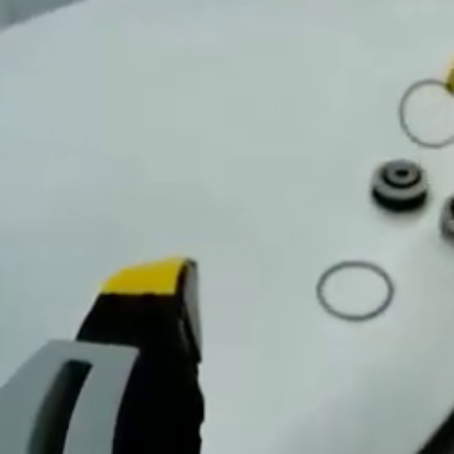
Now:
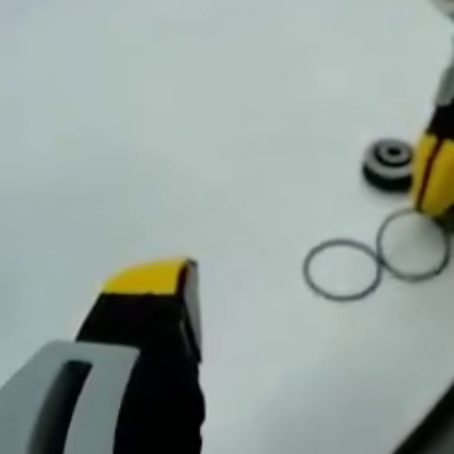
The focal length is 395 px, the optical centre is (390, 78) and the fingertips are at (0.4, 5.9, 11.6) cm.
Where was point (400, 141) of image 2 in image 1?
[407, 162]
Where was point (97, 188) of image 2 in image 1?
[112, 216]
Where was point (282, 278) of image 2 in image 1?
[296, 301]
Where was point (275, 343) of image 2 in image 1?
[291, 363]
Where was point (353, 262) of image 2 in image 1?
[365, 282]
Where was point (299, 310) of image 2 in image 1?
[313, 331]
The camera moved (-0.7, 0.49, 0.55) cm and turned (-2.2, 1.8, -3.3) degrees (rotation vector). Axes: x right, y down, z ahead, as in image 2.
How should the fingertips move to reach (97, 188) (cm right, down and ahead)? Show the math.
Same point in image 1: (112, 216)
Lens distortion: too large to triangulate
Estimated depth ~ 23.0 cm
Right of the camera ~ -22.2 cm
Down from the camera ~ 8.3 cm
From the fingertips = (right, down, depth) - fingertips = (-22.2, 8.3, 23.0) - (0.4, 5.9, 11.6) = (-22.6, 2.4, 11.4) cm
Is that point where the fingertips would close? no
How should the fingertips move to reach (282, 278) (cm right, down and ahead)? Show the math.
Same point in image 1: (296, 301)
Lens distortion: too large to triangulate
Estimated depth ~ 20.1 cm
Right of the camera ~ -6.2 cm
Down from the camera ~ 11.6 cm
From the fingertips = (right, down, depth) - fingertips = (-6.2, 11.6, 20.1) - (0.4, 5.9, 11.6) = (-6.6, 5.7, 8.5) cm
Is that point where the fingertips would close? no
